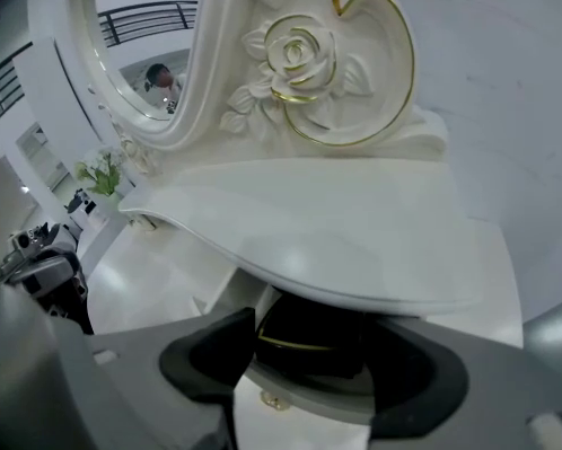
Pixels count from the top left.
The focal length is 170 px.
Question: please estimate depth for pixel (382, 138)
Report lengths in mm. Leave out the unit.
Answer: 124

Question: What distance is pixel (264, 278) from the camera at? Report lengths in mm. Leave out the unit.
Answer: 106

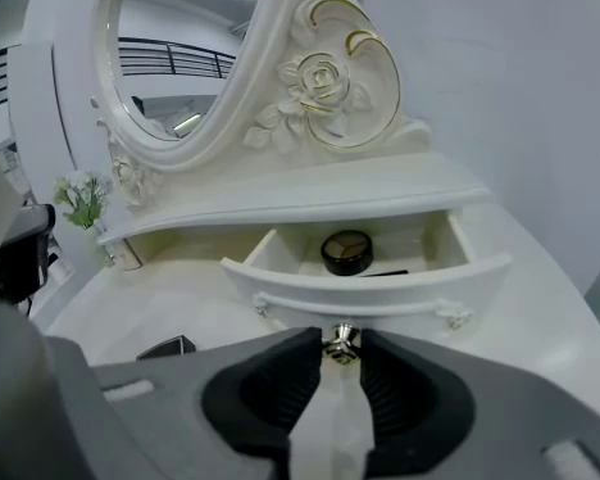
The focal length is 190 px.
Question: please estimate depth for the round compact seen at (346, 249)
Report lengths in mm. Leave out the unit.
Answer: 168

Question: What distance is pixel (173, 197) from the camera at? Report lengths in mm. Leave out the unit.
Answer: 386

